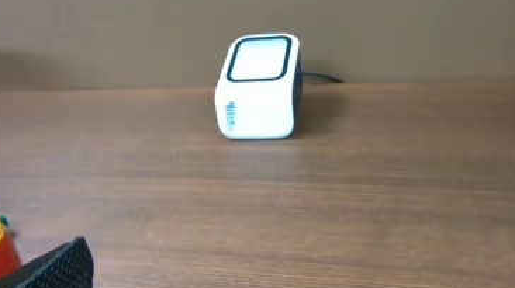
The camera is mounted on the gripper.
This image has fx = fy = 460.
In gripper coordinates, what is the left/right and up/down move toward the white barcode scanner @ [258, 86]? 6.3 centimetres left and 12.9 centimetres down
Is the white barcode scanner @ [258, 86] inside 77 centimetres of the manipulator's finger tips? yes
